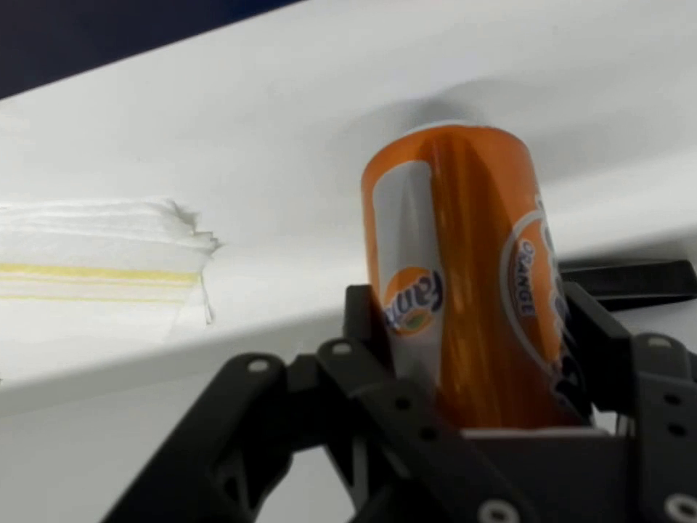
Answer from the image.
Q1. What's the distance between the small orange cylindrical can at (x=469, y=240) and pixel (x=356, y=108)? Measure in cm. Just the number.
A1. 6.5

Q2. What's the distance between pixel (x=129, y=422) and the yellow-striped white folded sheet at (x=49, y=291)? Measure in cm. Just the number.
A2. 23.0

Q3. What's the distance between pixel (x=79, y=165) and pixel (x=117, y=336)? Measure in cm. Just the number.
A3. 18.6

